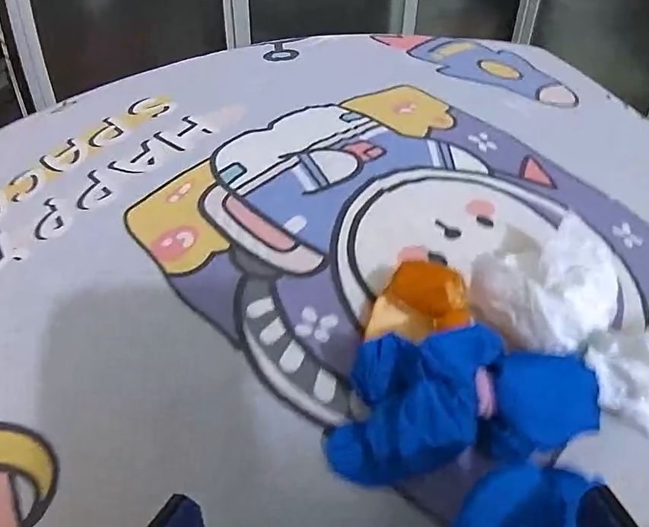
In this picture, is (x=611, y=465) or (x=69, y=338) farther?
(x=69, y=338)

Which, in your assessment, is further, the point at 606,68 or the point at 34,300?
the point at 606,68

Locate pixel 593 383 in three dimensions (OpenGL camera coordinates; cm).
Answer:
(9.1, -3.8, -13.6)

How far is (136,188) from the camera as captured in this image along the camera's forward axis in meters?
0.27

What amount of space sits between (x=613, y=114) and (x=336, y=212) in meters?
0.33

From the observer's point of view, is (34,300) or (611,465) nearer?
(611,465)

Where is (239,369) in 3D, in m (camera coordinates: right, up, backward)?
(-0.034, -0.041, -0.182)

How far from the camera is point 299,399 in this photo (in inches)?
6.78

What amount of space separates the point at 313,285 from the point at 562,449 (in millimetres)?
128

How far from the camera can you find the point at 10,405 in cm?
16.8

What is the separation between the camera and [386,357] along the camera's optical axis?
0.15 meters

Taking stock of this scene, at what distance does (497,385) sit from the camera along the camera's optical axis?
0.14m

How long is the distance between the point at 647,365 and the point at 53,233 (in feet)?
1.00

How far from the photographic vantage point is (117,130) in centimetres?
32.5

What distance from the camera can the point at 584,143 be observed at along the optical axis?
1.074 feet

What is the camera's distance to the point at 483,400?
137 mm

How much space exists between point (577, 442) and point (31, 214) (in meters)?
0.33

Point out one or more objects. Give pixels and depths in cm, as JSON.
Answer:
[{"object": "space-print tablecloth", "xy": [101, 382], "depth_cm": 17.7}, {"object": "orange wrapper", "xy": [421, 298], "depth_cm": 18.4}]
